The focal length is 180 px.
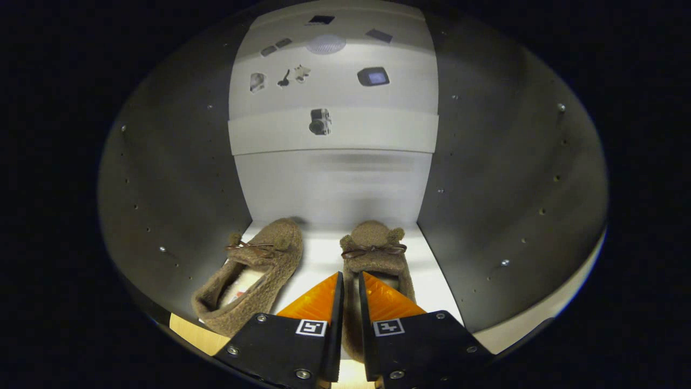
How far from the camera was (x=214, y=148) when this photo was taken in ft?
0.669

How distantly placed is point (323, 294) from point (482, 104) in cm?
25.2

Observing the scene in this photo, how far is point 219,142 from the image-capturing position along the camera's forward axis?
0.697ft

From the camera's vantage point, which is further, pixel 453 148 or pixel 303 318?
pixel 453 148

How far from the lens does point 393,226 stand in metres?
0.337

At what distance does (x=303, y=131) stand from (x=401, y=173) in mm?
176

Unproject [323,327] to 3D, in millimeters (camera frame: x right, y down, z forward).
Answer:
(-13, 67, 62)

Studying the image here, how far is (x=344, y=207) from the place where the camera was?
317 millimetres

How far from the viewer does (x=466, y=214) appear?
185mm

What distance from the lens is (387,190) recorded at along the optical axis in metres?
0.299

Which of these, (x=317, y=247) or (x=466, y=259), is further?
(x=317, y=247)

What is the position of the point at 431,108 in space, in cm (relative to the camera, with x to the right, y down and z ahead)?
(12.8, -16.8, 22.0)

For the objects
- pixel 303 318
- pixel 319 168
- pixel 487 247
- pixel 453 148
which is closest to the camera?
pixel 303 318

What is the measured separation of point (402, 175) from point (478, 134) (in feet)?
0.504

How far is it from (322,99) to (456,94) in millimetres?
191

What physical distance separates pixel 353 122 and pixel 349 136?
27 mm

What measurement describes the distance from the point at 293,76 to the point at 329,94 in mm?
72

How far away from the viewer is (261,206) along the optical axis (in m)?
0.315

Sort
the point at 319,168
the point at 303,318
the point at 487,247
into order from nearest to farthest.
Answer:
the point at 303,318 < the point at 487,247 < the point at 319,168

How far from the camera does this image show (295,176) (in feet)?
0.932

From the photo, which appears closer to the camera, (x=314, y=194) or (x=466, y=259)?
(x=466, y=259)

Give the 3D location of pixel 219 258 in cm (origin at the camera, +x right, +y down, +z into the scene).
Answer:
(-21.2, 10.5, 21.5)

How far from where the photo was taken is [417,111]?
22.5 cm
